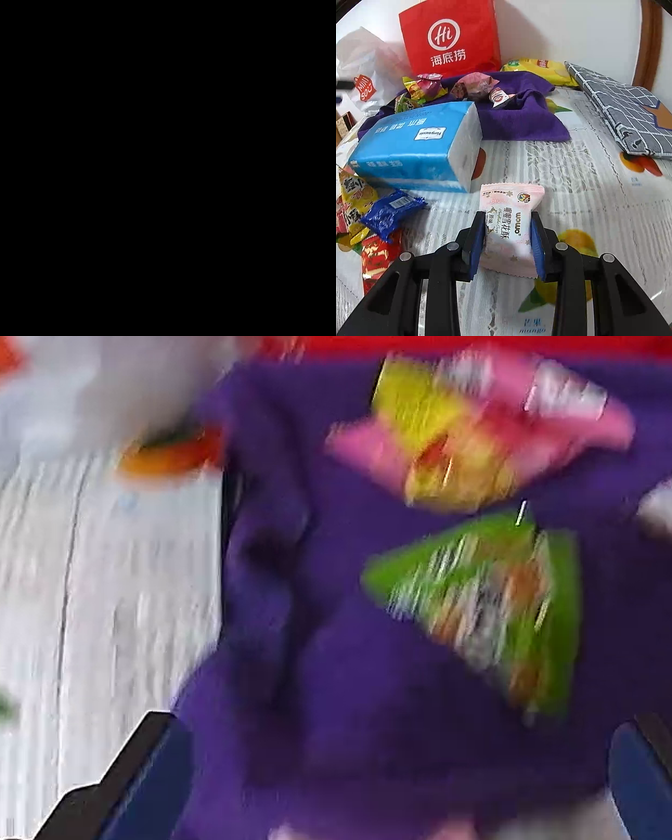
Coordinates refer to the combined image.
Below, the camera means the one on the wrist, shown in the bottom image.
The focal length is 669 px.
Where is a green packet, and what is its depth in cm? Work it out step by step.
Location: (490, 604)
Edges: (453, 653), (548, 530)
Apparent span = √((548 - 453)² + (653 - 530)²) = 155 px
Actual span ≈ 5.4 cm
Distance = focal length · actual span / apparent span = 669 · 5.4 / 155 = 23.3 cm
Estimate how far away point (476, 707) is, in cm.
24.2
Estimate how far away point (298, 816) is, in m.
0.18
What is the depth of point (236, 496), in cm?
26.2
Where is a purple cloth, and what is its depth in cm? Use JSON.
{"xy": [327, 663], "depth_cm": 24.8}
